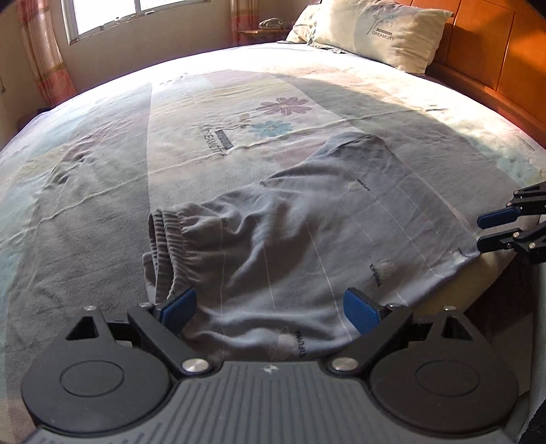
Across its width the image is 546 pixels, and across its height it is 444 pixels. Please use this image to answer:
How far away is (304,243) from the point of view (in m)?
0.214

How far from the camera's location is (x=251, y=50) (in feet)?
3.557

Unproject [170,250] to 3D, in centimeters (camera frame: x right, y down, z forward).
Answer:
(-7.5, 1.5, 18.0)

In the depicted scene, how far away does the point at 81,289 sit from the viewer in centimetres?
20.5

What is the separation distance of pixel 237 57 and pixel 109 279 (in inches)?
42.08

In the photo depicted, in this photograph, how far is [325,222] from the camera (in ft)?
0.753

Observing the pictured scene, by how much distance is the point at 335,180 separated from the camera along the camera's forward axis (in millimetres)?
277

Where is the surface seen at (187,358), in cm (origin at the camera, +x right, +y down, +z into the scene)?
(-2.4, 3.7, 6.4)

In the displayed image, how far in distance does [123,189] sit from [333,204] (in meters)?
0.273

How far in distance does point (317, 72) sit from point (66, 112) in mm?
1006

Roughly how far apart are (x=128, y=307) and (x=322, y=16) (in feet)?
4.653

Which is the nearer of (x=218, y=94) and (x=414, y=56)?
(x=218, y=94)

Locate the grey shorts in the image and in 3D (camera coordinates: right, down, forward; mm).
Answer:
(307, 232), at (32, 2, 219)

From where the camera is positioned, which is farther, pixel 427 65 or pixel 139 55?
pixel 139 55

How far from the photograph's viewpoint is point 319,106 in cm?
46.6

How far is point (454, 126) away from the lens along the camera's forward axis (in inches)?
17.08

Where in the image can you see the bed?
(102, 178)

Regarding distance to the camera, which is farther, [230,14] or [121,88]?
[230,14]

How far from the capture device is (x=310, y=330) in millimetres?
158
